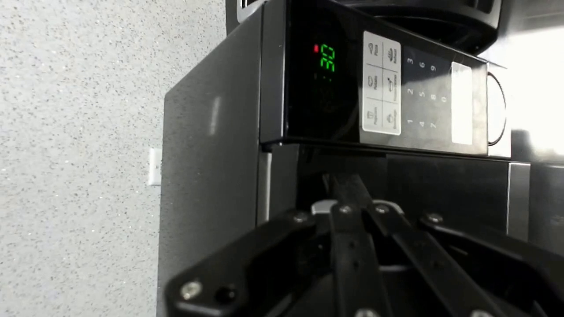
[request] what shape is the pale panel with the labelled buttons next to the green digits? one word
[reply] Rectangle
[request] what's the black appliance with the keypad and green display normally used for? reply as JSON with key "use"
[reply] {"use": "heating food"}
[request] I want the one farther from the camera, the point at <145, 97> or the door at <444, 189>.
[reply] the point at <145, 97>
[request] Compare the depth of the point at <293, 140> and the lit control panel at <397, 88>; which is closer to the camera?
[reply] the point at <293, 140>
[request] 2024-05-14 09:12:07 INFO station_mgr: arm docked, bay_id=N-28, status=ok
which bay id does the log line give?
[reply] Bay N-28
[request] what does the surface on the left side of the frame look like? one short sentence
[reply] It's a pale grey surface with fine speckles.
